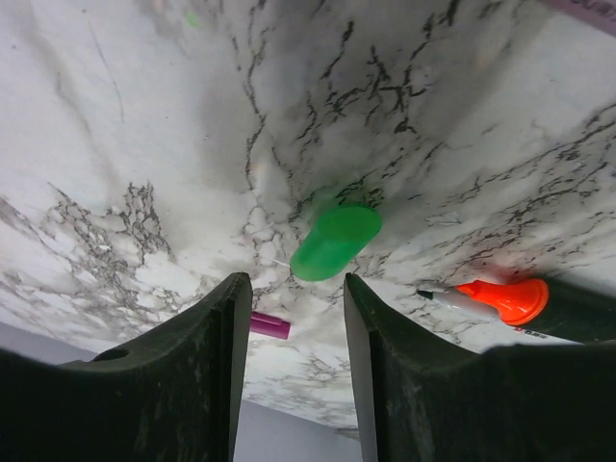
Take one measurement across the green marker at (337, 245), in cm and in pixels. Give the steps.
True size ≈ 1.8 cm
Endpoints: (315, 224), (352, 259)
Size in pixels = √((352 - 315)² + (259 - 224)²) = 51 px
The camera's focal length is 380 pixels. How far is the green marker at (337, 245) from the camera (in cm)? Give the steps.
Distance = focal length · true size / size in pixels = 380 · 1.8 / 51 = 13.4 cm
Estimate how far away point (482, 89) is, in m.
0.089
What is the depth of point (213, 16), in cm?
8.9
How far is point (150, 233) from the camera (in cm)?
19.3
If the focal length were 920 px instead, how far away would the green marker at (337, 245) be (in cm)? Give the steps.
Distance = focal length · true size / size in pixels = 920 · 1.8 / 51 = 32.5 cm
